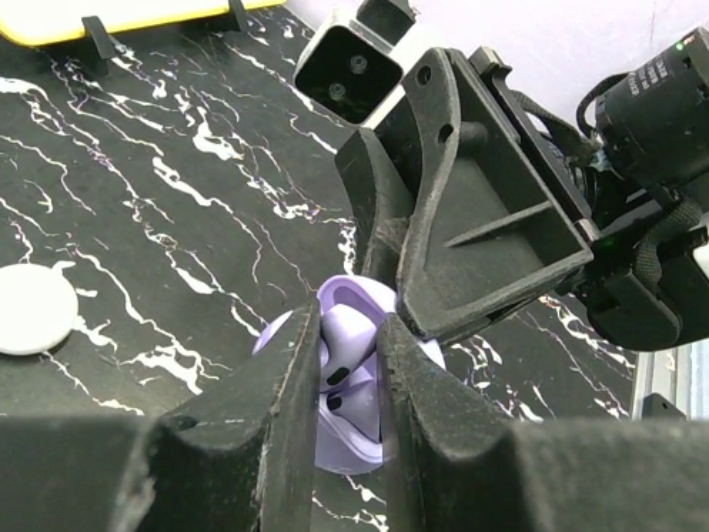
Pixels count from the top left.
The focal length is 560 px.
**Is the distance from the camera to the surface at column 260, row 394 smaller than the distance from the camera to the surface at column 381, row 22? True or false?**
True.

**Which one is closer to the lens, the surface at column 561, row 144 or the surface at column 237, row 201, in this image? Tell me briefly.**
The surface at column 561, row 144.

**The surface at column 337, row 415 or the surface at column 288, row 420: which one is farther away from the camera? Answer in a sentence.**
The surface at column 337, row 415, it's more distant.

